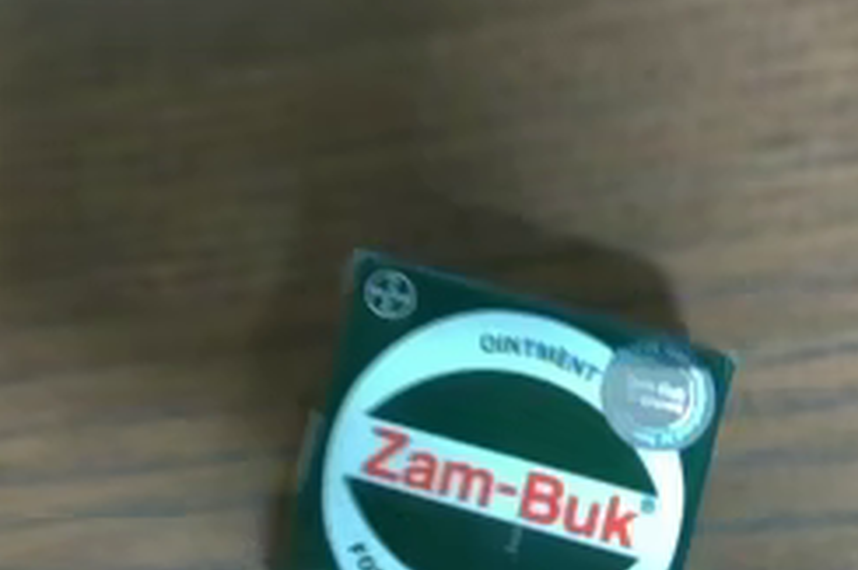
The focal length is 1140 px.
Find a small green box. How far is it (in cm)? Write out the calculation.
Position in the image: (495, 501)
Opposite edges: (310, 441), (684, 546)
Size in the image = sqrt((684 - 310)**2 + (546 - 441)**2) = 388 px
Actual size ~ 6.0 cm
Distance from the camera = focal length * actual size / size in the image = 1140 * 6.0 / 388 = 17.6 cm
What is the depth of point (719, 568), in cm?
19.8
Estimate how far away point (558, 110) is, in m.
0.212
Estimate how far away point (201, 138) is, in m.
0.218
